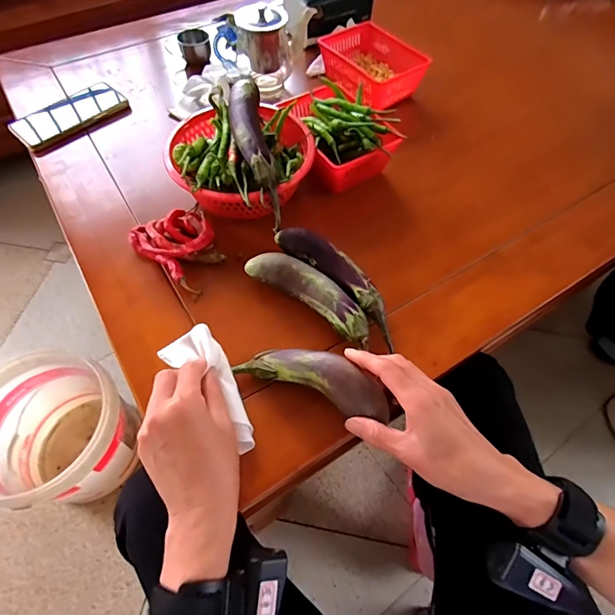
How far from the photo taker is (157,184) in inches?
21.79

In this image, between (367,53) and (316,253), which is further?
(367,53)

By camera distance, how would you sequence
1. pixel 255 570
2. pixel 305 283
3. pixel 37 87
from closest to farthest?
pixel 255 570 < pixel 305 283 < pixel 37 87

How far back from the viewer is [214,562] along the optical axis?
0.916ft

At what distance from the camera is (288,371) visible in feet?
1.226

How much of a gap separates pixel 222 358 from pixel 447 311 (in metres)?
0.253

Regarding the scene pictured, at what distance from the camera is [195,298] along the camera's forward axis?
453mm

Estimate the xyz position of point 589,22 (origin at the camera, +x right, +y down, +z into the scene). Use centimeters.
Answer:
(63.9, -64.5, 89.1)

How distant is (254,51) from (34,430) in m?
0.880

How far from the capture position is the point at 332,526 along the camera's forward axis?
80.5 cm

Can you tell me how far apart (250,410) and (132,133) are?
0.486m

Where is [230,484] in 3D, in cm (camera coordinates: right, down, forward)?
(-6.0, 13.8, 30.8)

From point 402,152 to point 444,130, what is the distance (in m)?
0.080

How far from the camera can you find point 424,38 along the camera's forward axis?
0.826m

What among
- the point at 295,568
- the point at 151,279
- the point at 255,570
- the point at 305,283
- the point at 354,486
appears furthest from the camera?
the point at 354,486

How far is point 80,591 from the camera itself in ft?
2.549

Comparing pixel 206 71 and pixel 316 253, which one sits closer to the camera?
pixel 316 253

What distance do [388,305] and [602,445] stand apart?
0.816 m

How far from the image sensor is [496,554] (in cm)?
30.5

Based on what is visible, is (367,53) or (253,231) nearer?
(253,231)

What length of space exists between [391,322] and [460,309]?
8.4 centimetres

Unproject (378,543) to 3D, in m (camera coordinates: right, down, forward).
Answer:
(0.145, 0.481, 0.802)

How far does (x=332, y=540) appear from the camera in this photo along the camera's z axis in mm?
790
